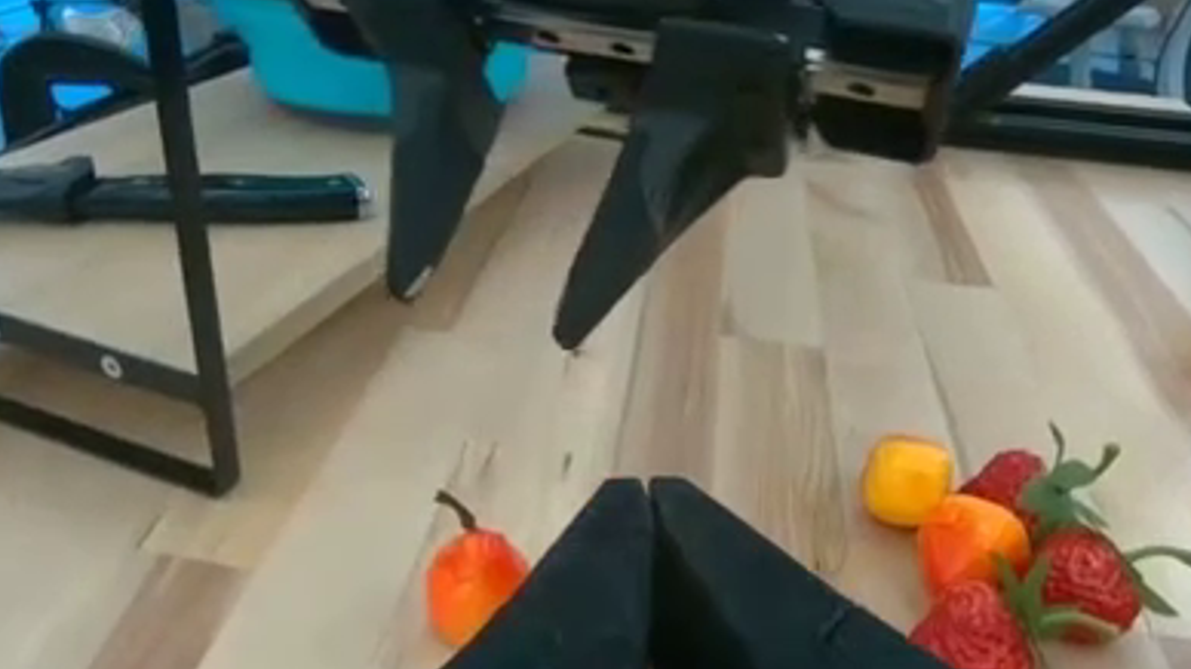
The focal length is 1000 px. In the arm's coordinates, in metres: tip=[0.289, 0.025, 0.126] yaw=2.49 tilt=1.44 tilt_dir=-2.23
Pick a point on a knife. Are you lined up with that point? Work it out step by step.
Knife: at (96, 188)
Where the gripper would land, going straight down: below the image
Offset right in the image ~ -0.193 m
Offset up in the image ~ 0.281 m
Image right, in the arm's axes = (cos(yaw), sin(yaw)) = (cos(2.49), sin(2.49)) = (-0.795, 0.606)
Image up, in the arm's axes = (-sin(yaw), cos(yaw)) = (-0.606, -0.795)
Move = offset right * image right + offset up * image up = -0.193 * (-0.795, 0.606) + 0.281 * (-0.606, -0.795) = (-0.017, -0.340) m
New position = tip + move = (0.289, 0.025) + (-0.017, -0.340) = (0.272, -0.315) m
Length of the move = sqrt((-0.017)**2 + (-0.340)**2) = 0.340 m
Lined up (within 0.02 m)? 0.340 >= 0.02, so no
